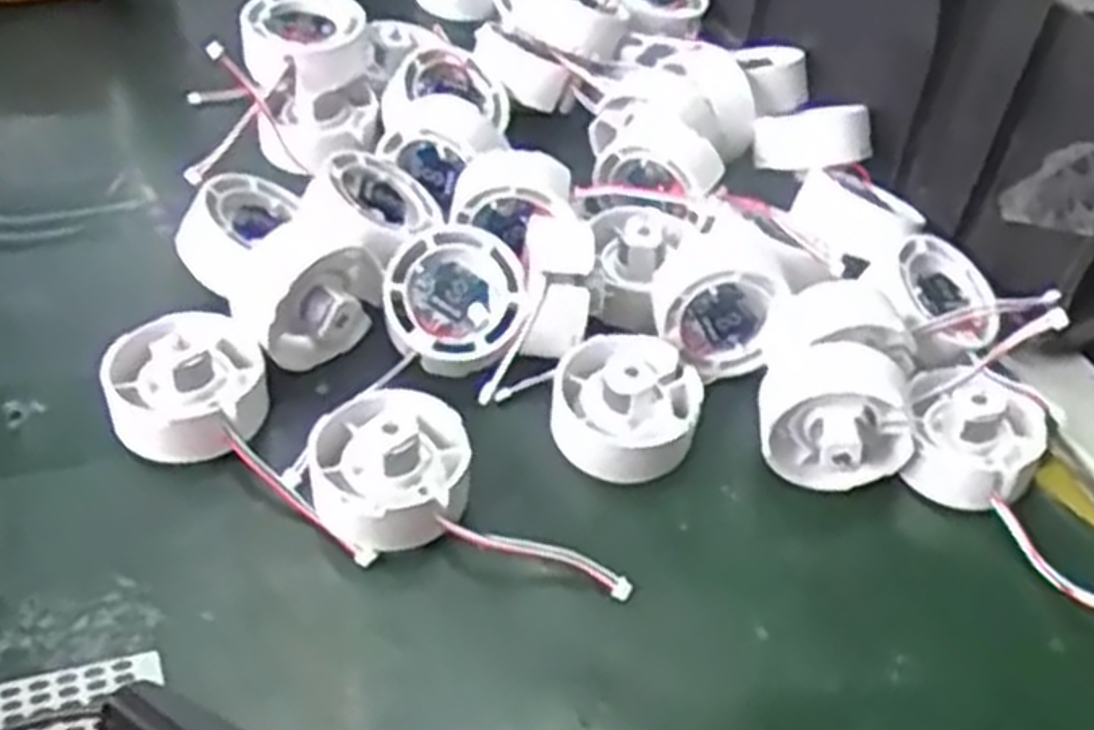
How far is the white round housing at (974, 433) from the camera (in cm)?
44.7
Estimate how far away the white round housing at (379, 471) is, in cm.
41.5
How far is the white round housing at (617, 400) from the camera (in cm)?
44.9
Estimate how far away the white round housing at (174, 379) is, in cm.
43.0
